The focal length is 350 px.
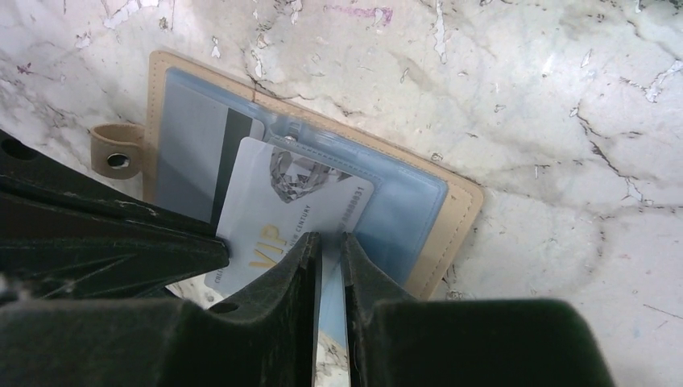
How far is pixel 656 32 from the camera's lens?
0.10m

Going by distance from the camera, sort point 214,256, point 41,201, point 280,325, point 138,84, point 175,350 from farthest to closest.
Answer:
point 138,84 → point 214,256 → point 41,201 → point 280,325 → point 175,350

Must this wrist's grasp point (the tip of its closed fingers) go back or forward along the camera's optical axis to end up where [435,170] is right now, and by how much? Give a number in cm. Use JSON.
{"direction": "back", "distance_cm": 1.9}

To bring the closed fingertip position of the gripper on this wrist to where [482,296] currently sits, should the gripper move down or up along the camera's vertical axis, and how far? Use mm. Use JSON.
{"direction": "down", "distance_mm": 22}

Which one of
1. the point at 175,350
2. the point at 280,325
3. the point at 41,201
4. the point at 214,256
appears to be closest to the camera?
the point at 175,350

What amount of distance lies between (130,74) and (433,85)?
151mm

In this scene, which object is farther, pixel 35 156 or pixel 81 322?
pixel 35 156

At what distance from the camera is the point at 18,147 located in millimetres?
118

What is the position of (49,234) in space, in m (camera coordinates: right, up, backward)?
(-0.094, -0.012, -0.110)

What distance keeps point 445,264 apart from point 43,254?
14.3cm

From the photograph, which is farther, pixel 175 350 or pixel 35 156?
pixel 35 156

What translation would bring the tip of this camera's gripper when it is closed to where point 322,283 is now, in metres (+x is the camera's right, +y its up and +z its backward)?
(-0.004, -0.022, -0.012)

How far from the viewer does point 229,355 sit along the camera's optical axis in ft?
0.15

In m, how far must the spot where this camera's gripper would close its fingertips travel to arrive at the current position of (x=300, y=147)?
0.04

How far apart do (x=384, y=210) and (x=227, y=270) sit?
0.08 m

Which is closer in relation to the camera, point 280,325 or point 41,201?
point 280,325

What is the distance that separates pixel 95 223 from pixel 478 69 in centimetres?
14.3

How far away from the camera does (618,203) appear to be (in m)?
0.11

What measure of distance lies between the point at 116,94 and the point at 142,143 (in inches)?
1.19

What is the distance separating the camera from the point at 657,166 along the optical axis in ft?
0.35

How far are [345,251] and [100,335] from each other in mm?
91

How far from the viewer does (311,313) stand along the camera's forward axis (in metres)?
0.11

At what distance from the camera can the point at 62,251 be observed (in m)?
0.12

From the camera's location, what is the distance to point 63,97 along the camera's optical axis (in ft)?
0.66

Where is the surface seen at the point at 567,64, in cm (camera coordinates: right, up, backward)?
(7.0, 4.1, -10.8)

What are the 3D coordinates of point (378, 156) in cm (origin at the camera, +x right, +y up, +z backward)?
(1.4, 1.5, -13.7)

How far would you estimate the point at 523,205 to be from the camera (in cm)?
12.5
